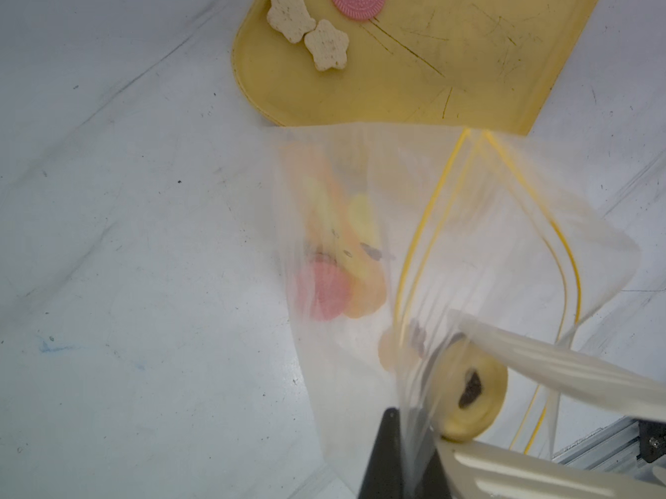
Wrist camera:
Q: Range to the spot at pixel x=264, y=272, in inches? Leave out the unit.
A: 10
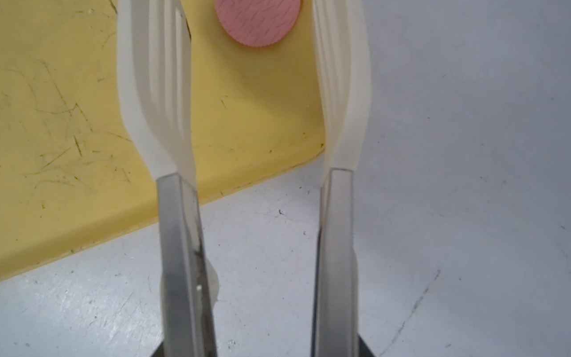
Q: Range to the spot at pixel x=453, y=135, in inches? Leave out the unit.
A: 7
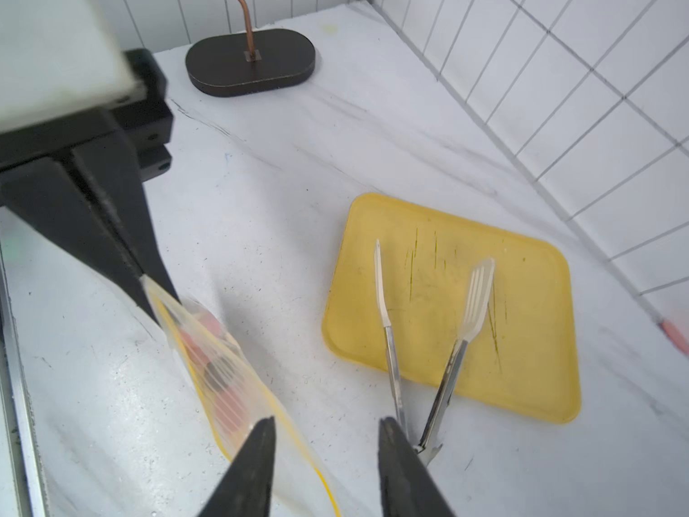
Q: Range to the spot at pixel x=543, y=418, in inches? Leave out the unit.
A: 14
